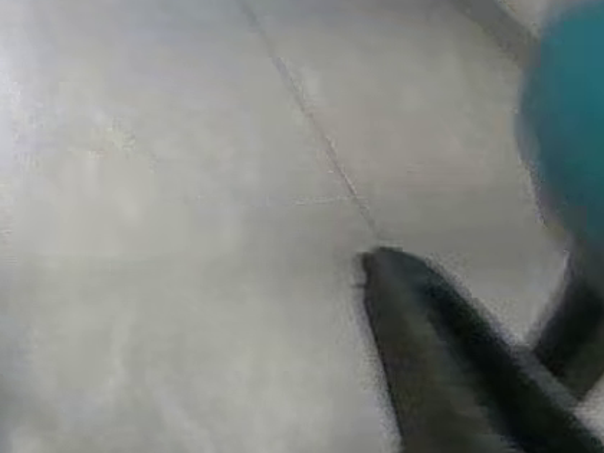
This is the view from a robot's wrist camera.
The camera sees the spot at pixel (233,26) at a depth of 1.7 metres.
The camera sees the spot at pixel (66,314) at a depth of 1.1 metres.
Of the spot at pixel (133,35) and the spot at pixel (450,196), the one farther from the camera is the spot at pixel (133,35).
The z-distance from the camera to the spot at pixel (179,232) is 1.2 metres.
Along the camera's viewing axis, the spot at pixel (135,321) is 1.1 metres out.
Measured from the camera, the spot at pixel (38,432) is 0.9 metres away.
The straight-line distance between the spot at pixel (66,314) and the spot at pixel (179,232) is 0.2 metres.
